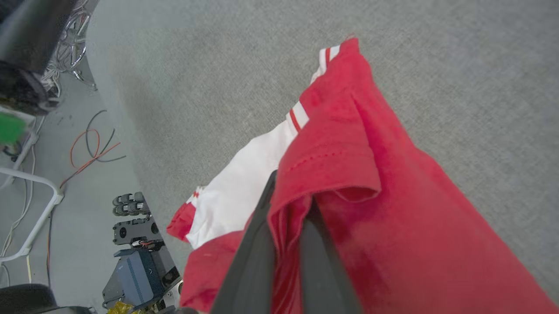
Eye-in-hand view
Could you estimate how far the point at (x=409, y=62) is from the camera?
[a] 13.6 centimeters [b] 27.0 centimeters
=> [a] 13.6 centimeters
Depth reading at the point at (x=94, y=271)?
[a] 125.8 centimeters [b] 89.0 centimeters
=> [b] 89.0 centimeters
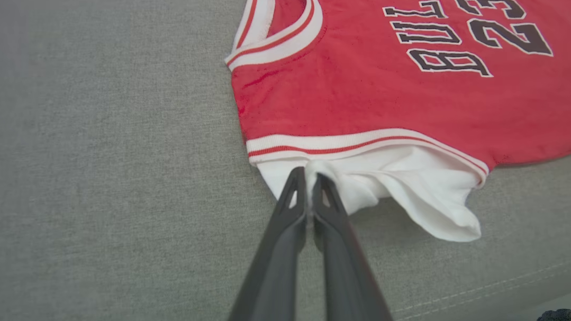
Could you estimate how far the point at (x=396, y=15) is from the camera?
[a] 5.9 centimeters [b] 3.0 centimeters [c] 23.0 centimeters [d] 11.7 centimeters
=> [c] 23.0 centimeters
Depth reading at the point at (x=274, y=38)?
[a] 30.5 centimeters [b] 8.8 centimeters [c] 20.2 centimeters [d] 13.3 centimeters
=> [c] 20.2 centimeters
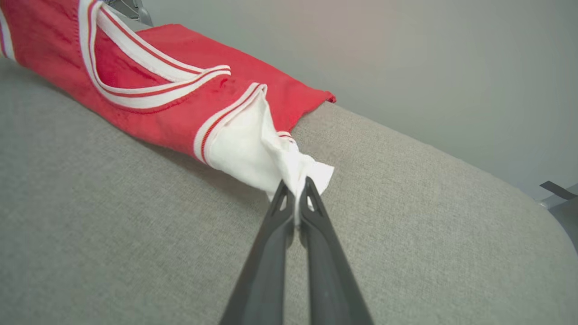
Could you estimate how far the point at (x=391, y=132) is from the camera?
[a] 33.2 centimeters [b] 57.7 centimeters
=> [a] 33.2 centimeters
Depth reading at the point at (x=459, y=288)?
[a] 19.2 centimeters [b] 37.6 centimeters
=> [a] 19.2 centimeters
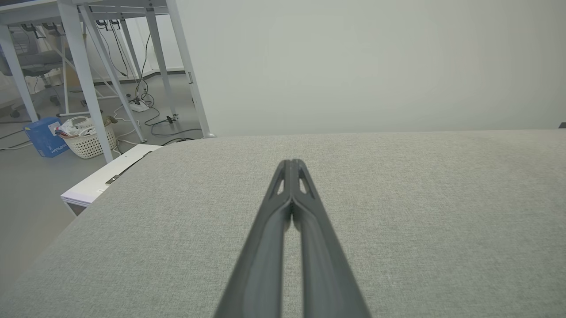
Could you estimate how far the point at (x=238, y=123) is from the camera?
[a] 125.3 centimeters [b] 359.6 centimeters [c] 212.3 centimeters [d] 74.0 centimeters
=> [d] 74.0 centimeters
Depth reading at the point at (x=394, y=151)?
[a] 38.3 centimeters [b] 70.8 centimeters
=> [a] 38.3 centimeters
